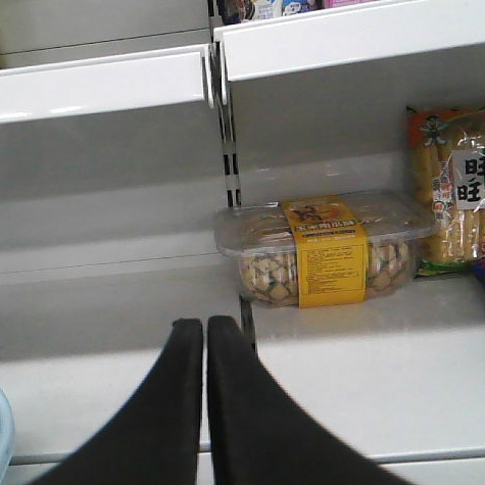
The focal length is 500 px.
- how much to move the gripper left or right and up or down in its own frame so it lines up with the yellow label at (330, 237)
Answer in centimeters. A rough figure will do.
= 14 right and 13 down
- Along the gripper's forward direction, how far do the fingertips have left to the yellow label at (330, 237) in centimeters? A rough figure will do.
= 38
